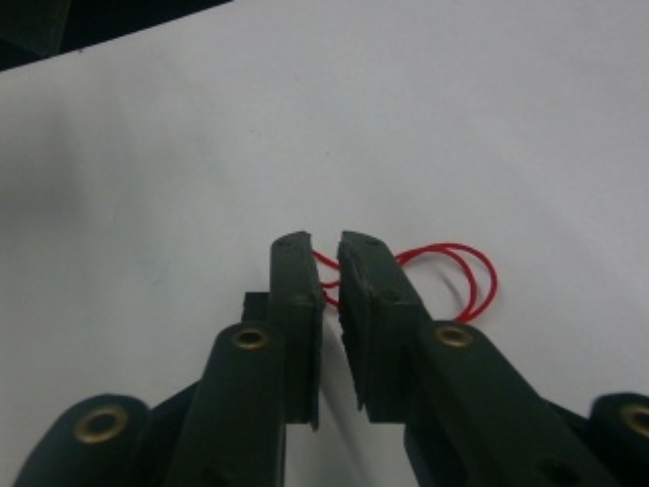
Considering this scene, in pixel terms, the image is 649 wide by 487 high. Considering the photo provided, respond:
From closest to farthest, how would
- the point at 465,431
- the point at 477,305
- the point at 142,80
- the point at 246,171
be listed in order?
the point at 465,431 → the point at 477,305 → the point at 246,171 → the point at 142,80

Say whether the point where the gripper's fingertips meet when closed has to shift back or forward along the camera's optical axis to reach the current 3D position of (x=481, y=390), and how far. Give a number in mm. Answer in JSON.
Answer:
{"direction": "back", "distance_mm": 56}

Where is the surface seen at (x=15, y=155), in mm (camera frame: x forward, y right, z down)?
(163, -122, -35)

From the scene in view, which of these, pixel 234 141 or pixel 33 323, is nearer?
pixel 33 323

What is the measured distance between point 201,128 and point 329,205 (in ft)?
0.20

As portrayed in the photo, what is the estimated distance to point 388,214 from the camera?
14.2cm

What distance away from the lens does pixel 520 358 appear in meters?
0.12

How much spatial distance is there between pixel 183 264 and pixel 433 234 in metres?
0.08

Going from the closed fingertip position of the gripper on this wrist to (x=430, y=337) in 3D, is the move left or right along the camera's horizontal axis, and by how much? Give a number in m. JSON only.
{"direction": "right", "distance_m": 0.017}

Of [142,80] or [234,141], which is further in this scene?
[142,80]

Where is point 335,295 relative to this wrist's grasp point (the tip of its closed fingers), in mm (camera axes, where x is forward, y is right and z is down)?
(4, 4, 7)

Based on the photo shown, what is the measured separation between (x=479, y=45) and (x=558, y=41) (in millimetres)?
30

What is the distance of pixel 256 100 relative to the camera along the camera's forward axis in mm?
173

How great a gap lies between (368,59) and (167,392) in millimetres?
147

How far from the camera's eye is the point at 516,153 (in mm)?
153

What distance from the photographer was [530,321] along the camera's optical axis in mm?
121

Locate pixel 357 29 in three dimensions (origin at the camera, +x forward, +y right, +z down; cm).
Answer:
(19.5, 1.4, -9.4)

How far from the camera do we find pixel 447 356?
0.207ft

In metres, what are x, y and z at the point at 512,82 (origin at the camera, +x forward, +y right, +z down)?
(0.172, 0.070, -0.061)

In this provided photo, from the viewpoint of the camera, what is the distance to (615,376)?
4.46 inches

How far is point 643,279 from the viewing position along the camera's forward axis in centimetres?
12.7

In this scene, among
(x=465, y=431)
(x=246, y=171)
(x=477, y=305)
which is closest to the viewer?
(x=465, y=431)

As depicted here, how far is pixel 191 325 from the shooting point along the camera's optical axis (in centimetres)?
12.3

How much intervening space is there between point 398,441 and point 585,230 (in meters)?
0.08

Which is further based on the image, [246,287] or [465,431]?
[246,287]

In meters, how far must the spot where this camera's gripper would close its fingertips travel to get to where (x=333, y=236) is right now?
0.03

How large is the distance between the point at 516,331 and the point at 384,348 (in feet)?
0.21
